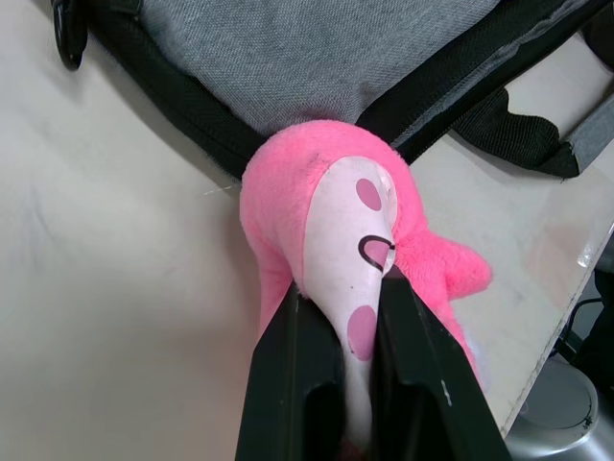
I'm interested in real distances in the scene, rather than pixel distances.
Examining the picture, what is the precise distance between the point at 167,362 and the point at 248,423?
0.194 feet

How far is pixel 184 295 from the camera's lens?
11.3 cm

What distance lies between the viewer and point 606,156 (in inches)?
7.46

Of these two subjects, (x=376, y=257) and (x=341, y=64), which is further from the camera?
(x=341, y=64)

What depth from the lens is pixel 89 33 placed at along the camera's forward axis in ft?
0.400

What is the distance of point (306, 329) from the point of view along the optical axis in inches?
2.50

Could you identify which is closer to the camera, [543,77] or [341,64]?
[341,64]

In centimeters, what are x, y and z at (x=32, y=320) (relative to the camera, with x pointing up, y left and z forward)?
(-2.5, 7.4, 10.0)

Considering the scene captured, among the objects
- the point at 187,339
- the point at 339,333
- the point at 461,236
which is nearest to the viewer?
the point at 339,333

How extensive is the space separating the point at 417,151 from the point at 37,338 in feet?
0.456

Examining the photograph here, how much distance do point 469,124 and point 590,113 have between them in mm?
86

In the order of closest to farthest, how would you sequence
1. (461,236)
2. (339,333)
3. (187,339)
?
(339,333), (187,339), (461,236)

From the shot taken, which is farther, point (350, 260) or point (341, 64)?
point (341, 64)

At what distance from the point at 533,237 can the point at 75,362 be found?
17.6 cm

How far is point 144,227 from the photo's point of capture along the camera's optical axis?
0.117 metres

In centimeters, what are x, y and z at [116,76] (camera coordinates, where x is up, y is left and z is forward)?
(5.2, 6.5, 12.8)

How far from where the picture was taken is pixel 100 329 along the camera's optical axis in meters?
0.103

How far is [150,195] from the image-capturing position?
0.393ft

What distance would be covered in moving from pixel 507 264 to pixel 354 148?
0.340ft

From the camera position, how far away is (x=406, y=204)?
10.0 centimetres

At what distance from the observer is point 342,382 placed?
2.36 inches

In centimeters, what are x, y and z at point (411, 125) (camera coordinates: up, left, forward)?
(3.7, -3.7, 13.5)

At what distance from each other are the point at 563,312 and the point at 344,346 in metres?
0.137
